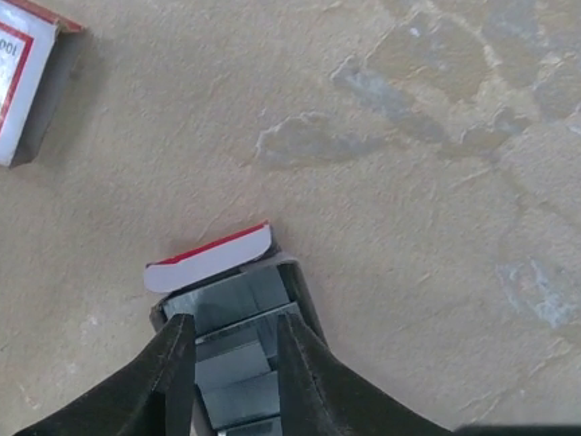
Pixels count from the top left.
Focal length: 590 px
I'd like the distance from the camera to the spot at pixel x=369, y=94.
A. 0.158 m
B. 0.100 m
A
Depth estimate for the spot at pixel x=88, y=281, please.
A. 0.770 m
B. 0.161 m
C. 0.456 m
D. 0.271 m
B
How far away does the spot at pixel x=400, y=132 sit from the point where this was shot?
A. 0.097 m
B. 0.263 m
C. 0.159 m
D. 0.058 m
C
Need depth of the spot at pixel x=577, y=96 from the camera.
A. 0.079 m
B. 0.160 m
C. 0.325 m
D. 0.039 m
B
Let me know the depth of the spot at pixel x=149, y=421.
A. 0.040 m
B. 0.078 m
B
